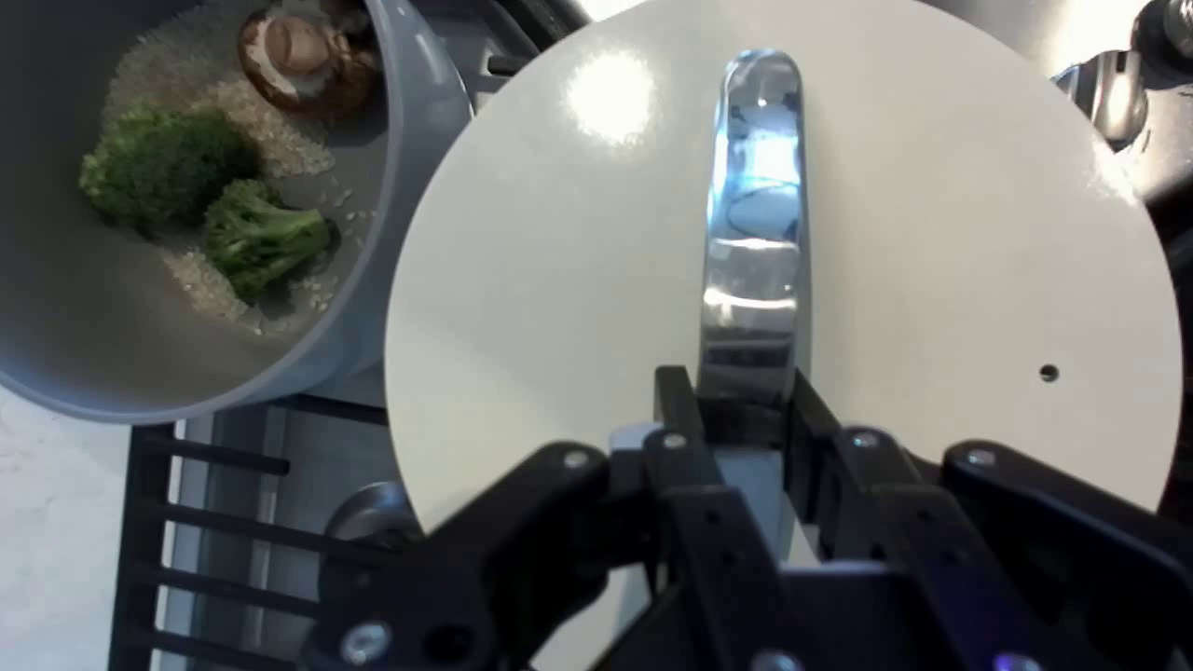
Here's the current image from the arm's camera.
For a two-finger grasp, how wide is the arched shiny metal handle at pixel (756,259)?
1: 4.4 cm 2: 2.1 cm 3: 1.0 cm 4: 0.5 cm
2
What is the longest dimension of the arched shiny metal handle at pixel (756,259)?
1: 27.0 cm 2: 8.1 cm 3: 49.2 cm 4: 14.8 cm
2
